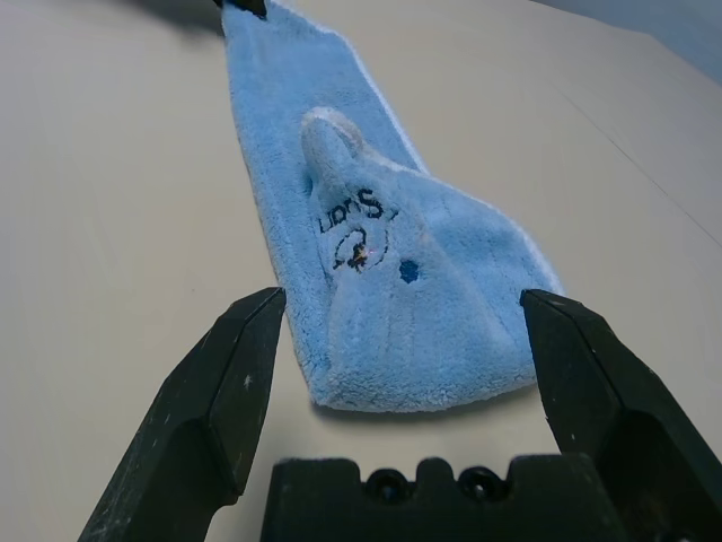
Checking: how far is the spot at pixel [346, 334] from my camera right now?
About 6.5 in
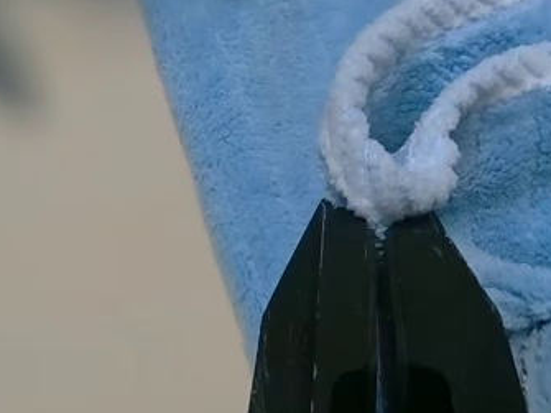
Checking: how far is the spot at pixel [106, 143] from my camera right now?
About 7.3 in
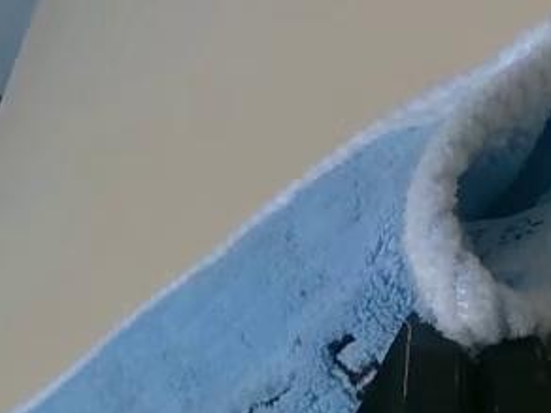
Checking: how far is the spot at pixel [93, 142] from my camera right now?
About 21.1 in
